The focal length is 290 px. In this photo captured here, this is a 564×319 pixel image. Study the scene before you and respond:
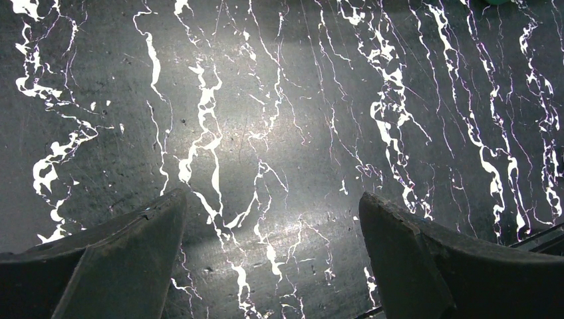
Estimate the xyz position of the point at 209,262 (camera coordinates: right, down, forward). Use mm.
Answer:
(-59, 89, 255)

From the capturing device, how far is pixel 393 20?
0.35 m

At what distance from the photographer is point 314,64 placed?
30.8 cm

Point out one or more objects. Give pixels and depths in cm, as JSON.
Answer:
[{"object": "bare table", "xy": [279, 100], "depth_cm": 29.1}]

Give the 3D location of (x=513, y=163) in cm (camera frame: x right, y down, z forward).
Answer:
(32.3, 0.2, 38.6)

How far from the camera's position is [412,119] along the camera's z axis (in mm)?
341

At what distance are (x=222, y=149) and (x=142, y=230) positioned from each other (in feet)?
0.56

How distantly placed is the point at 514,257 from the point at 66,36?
1.031 feet

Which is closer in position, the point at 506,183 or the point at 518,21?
the point at 506,183

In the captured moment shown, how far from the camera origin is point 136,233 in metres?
0.10

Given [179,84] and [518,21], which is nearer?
[179,84]

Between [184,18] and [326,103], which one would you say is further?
[326,103]

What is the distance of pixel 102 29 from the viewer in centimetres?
24.7

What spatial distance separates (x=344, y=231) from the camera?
0.979 ft

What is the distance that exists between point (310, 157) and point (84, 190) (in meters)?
0.20

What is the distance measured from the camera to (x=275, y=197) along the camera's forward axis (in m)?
0.28

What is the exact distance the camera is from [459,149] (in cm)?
35.9

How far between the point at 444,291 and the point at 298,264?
8.53 inches
